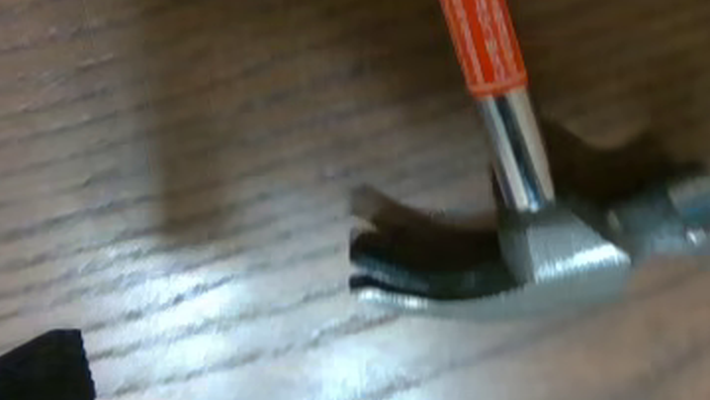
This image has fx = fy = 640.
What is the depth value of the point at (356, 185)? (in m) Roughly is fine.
0.12 meters

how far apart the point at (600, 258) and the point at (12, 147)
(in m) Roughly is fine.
0.11 meters

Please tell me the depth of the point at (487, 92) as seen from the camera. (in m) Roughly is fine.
0.10 meters

